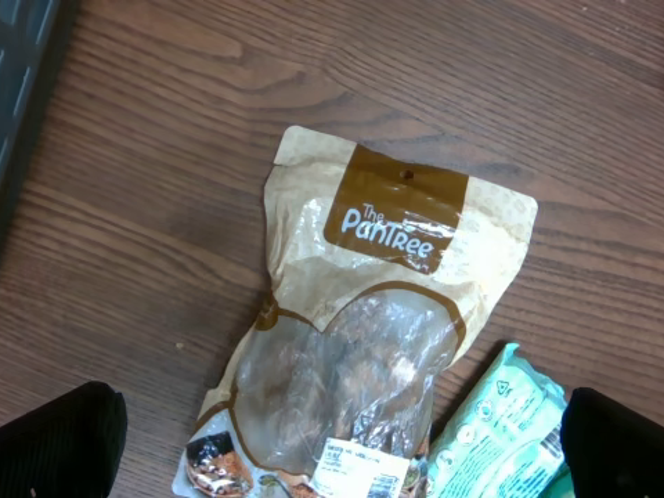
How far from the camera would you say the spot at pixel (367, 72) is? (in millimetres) 274 millimeters
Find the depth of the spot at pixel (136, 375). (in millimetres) 274 millimeters
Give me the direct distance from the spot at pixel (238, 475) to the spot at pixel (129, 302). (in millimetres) 120 millimeters
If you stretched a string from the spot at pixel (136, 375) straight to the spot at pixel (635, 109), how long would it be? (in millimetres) 358 millimeters
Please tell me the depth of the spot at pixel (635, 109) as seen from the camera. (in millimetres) 286 millimeters
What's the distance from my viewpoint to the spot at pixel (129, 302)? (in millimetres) 272 millimeters
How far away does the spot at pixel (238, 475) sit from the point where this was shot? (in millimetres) 253 millimeters
